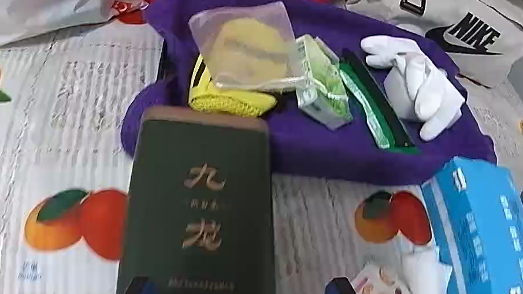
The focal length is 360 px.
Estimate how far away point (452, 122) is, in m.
0.338
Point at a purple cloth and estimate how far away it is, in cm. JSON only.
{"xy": [305, 151], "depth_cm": 25.6}
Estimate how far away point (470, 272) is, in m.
0.234
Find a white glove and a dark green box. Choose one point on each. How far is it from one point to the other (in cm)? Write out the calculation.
White glove: at (415, 81), depth ≈ 30.2 cm
Dark green box: at (200, 220), depth ≈ 17.7 cm
Offset in the image plane ≈ 22.5 cm
Depth offset = 30.2 - 17.7 = 12.5 cm
Total distance = sqrt(offset in the image plane^2 + depth offset^2) = sqrt(22.5^2 + 12.5^2) = 25.7 cm
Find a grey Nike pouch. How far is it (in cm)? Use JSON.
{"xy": [449, 12], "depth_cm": 34.6}
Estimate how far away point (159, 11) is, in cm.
28.5
